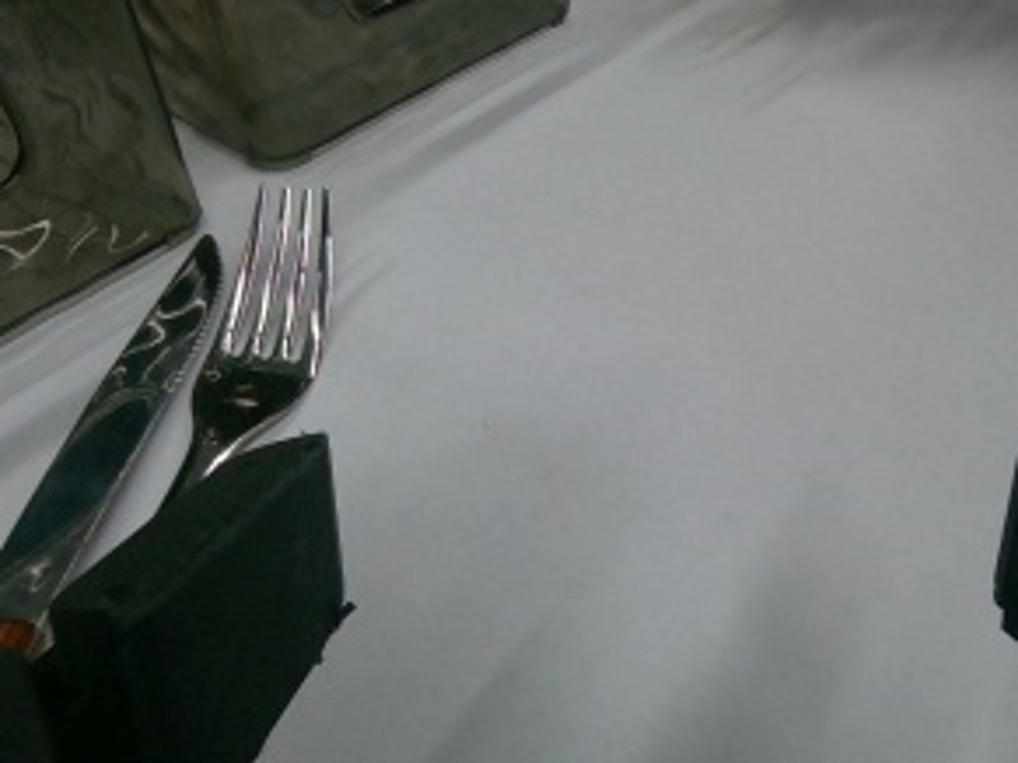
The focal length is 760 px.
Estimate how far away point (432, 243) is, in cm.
20.3
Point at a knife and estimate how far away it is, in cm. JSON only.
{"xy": [1, 621], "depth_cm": 12.0}
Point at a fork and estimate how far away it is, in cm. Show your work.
Pixel: (264, 358)
Edges: (219, 335), (315, 367)
Size in the image = sqrt((315 - 219)**2 + (367 - 335)**2) = 101 px
True size ~ 2.4 cm
Distance = focal length * true size / size in the image = 760 * 2.4 / 101 = 18.1 cm
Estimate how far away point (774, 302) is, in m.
0.204
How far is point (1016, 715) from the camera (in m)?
0.139
